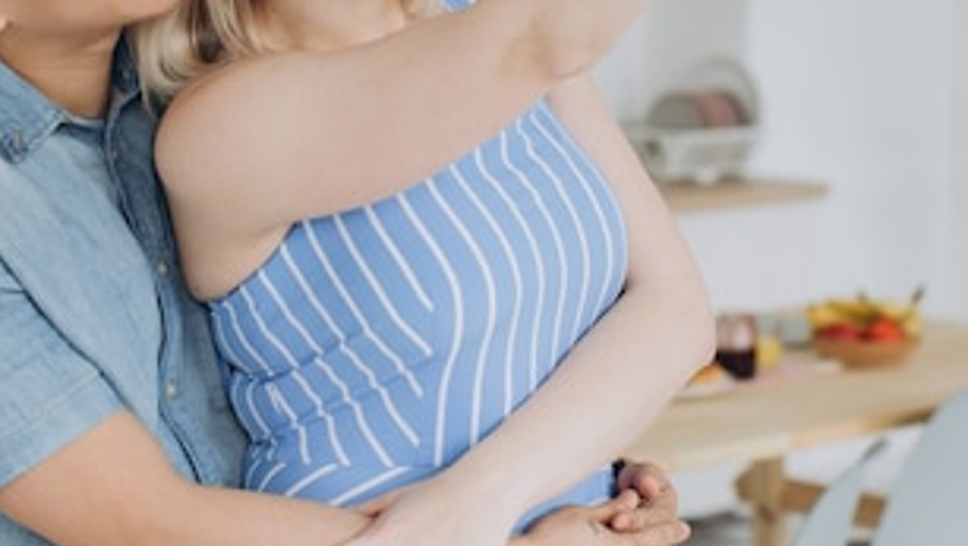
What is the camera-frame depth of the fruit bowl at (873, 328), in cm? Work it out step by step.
Edges: (809, 330), (922, 323)
Actual size parallel to the image plane ≈ 18.9 cm
Size in the image = √((922 − 809)² + (330 − 323)²) = 113 px
Focal length ≈ 2500 px
Distance from the camera = focal length × actual size ÷ size in the image = 2500 × 18.9 ÷ 113 = 418.1 cm
